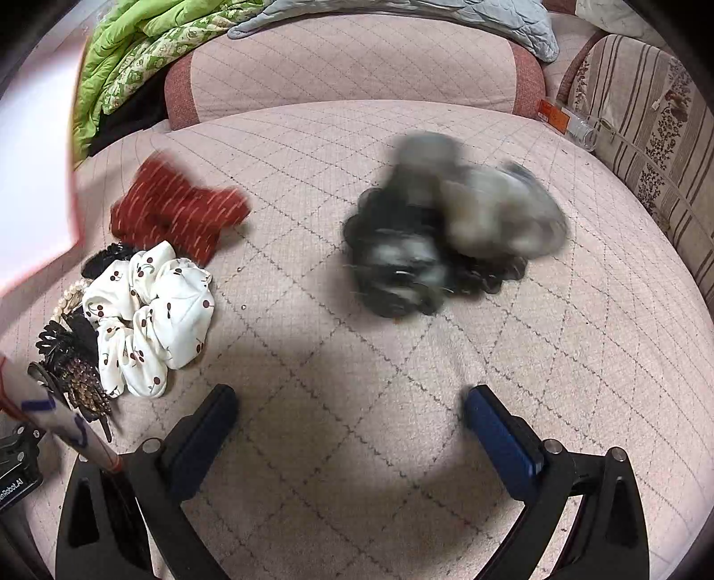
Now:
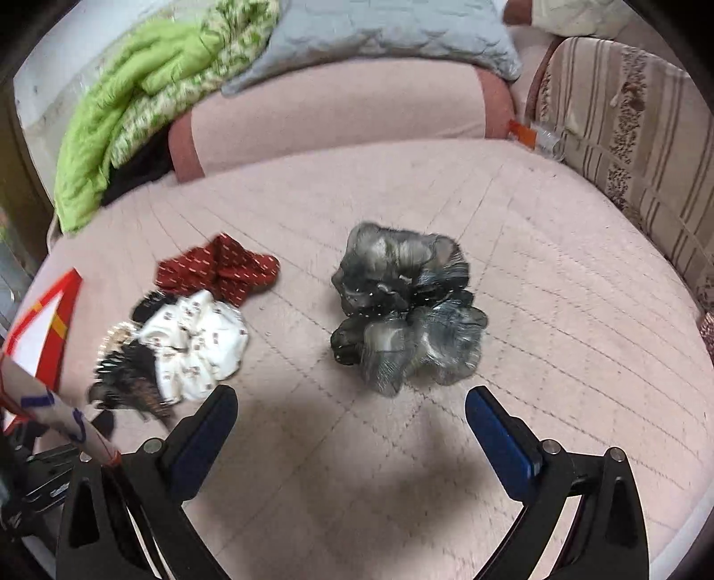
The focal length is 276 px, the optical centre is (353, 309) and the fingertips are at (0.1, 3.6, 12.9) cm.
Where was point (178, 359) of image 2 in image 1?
[122, 337]
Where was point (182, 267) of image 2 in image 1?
[130, 205]
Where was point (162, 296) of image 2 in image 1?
[120, 249]
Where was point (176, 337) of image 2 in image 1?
[123, 305]
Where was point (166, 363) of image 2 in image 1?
[107, 342]
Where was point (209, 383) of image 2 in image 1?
[157, 375]
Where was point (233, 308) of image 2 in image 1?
[199, 267]
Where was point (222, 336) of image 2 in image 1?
[177, 308]
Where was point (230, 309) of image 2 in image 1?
[196, 269]
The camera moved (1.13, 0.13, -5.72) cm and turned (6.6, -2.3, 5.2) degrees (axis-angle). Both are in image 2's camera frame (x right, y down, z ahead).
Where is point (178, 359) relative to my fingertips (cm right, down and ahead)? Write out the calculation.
Same point in image 1: (122, 337)
Lens distortion: too large to triangulate
Depth ≈ 15.8 cm
Right of the camera ≈ -11.9 cm
Down from the camera ≈ 3.4 cm
Offset = (right, down, depth) - fingertips = (-11.9, 3.4, 15.8) - (0.1, 3.6, 12.9) = (-12.0, -0.2, 2.9) cm
Between the fingers? no
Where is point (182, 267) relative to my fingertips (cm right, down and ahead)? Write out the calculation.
Same point in image 1: (130, 205)
Lens distortion: too large to triangulate
Depth ≈ 18.2 cm
Right of the camera ≈ -13.2 cm
Down from the camera ≈ -3.3 cm
Offset = (right, down, depth) - fingertips = (-13.2, -3.3, 18.2) - (0.1, 3.6, 12.9) = (-13.3, -6.9, 5.3) cm
Between the fingers? no
